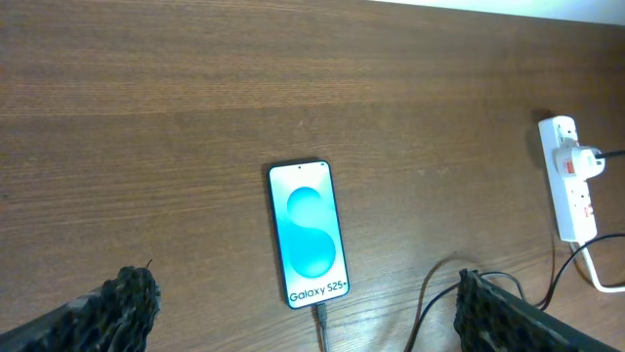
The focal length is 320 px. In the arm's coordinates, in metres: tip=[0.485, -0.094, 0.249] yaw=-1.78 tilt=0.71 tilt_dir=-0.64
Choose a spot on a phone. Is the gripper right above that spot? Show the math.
Phone: at (311, 250)
Spot straight below the gripper: (227, 248)
Gap right in the image ≈ 0.091 m
Gap up in the image ≈ -0.003 m
Image right, in the arm's axes = (cos(yaw), sin(yaw)) = (cos(-1.78), sin(-1.78)) = (-0.208, -0.978)
Image up, in the arm's axes = (-sin(yaw), cos(yaw)) = (0.978, -0.208)
Move = gap right × image right + gap up × image up = 0.091 × (-0.208, -0.978) + (-0.003) × (0.978, -0.208) = (-0.022, -0.088) m
New position = tip + move = (0.485, -0.094) + (-0.022, -0.088) = (0.463, -0.182) m
Length of the move = √((-0.022)² + (-0.088)²) = 0.091 m
Lined up (within 0.02 m)? 0.091 ≥ 0.02, so no
